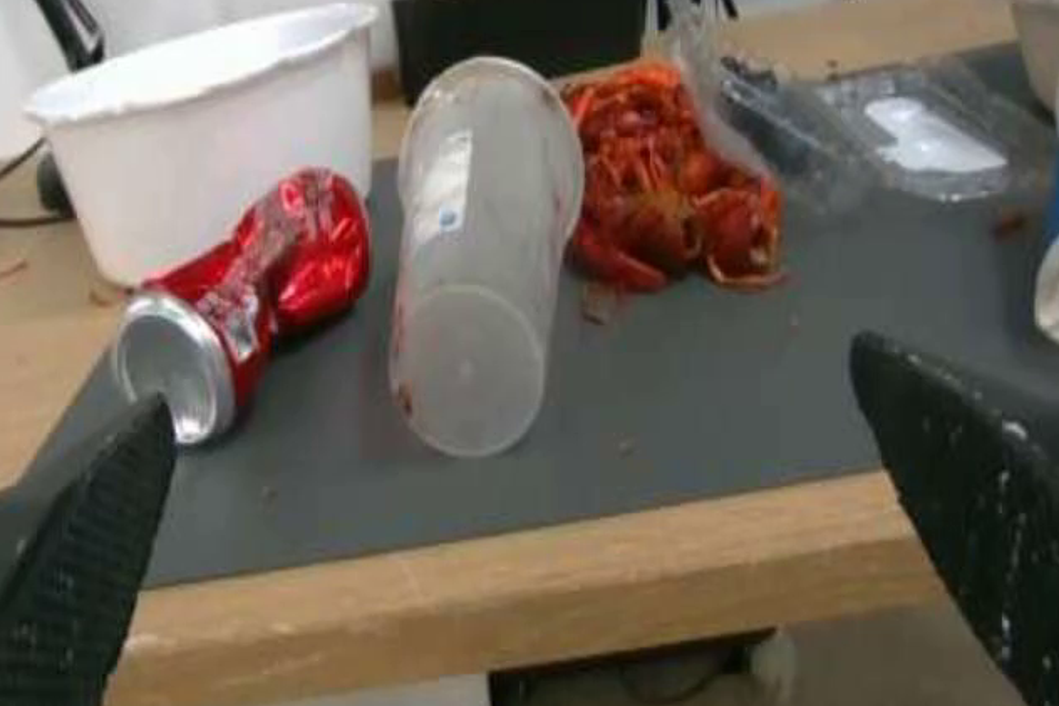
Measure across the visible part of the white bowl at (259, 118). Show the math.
Real span ≈ 19.0 cm
Edges: (69, 192), (369, 76)
Span in the image = √((369 − 69)² + (192 − 76)²) = 322 px
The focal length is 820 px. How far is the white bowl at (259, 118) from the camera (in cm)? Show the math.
Depth = focal length × real span ÷ span in the image = 820 × 19.0 ÷ 322 = 48.4 cm
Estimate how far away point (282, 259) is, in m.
0.381
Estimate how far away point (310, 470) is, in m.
0.327
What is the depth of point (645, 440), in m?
0.303
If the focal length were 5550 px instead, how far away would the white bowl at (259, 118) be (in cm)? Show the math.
Depth = focal length × real span ÷ span in the image = 5550 × 19.0 ÷ 322 = 327.5 cm
